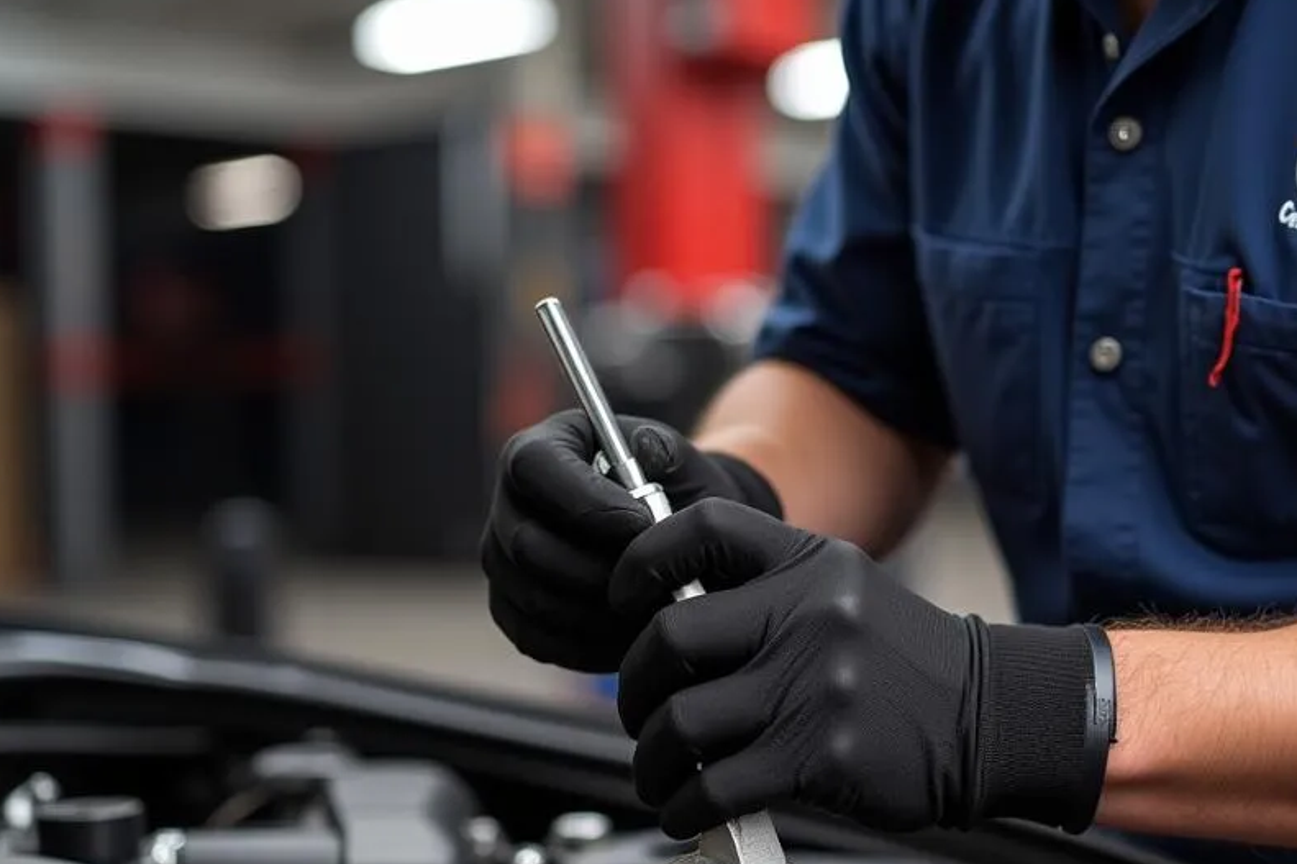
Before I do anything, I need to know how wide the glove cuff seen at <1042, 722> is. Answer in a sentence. Edge to edge, the glove cuff seen at <1042, 722> spans 8 centimeters.
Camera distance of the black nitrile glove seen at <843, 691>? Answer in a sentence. From the viewpoint of this photo, the black nitrile glove seen at <843, 691> is 116 centimeters away.
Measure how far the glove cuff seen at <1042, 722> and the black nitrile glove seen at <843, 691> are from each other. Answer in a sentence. The actual distance between the glove cuff seen at <1042, 722> and the black nitrile glove seen at <843, 691> is close to 10 centimeters.
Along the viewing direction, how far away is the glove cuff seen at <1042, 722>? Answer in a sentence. The glove cuff seen at <1042, 722> has a depth from the camera of 122 centimeters.
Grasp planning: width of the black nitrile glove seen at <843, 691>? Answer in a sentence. From the image, the width of the black nitrile glove seen at <843, 691> is estimated at 9 centimeters.
